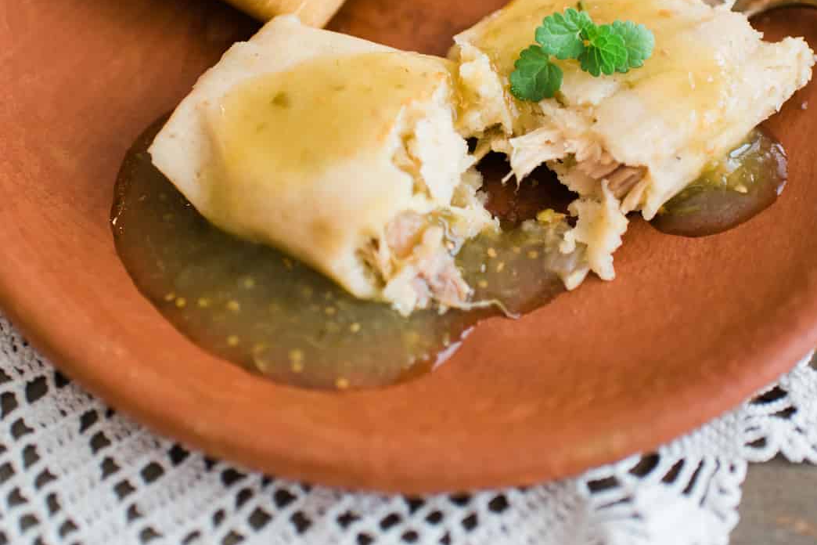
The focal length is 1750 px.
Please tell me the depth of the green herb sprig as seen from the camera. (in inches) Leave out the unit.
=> 14
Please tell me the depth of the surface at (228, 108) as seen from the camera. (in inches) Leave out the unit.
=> 14
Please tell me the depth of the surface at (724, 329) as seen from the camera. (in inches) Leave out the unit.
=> 13
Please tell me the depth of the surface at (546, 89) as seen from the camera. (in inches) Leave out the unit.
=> 14
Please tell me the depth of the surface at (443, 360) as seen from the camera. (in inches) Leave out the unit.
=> 13
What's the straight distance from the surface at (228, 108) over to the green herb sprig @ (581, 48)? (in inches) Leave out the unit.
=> 3
